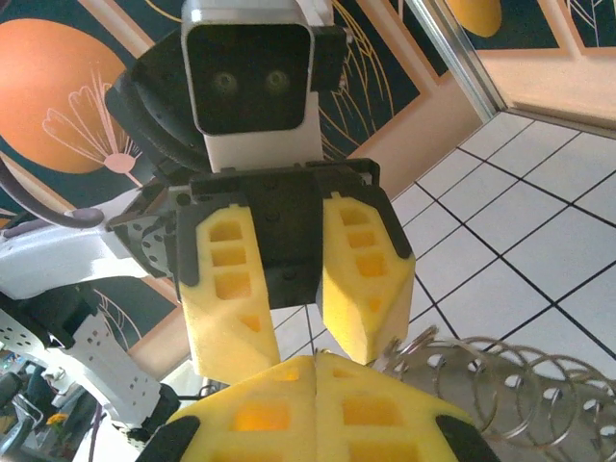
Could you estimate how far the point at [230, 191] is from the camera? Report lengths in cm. Roughly 15.7 centimetres from the viewpoint.
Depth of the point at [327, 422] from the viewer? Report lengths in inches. Roughly 2.4 inches from the viewpoint.
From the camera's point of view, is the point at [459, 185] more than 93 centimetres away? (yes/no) No
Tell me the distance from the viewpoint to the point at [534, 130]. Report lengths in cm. 59.1 centimetres.
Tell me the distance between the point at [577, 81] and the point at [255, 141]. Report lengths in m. Around 0.535 metres, point to point.
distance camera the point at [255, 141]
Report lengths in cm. The point at [255, 141] sits about 15.9 centimetres away.
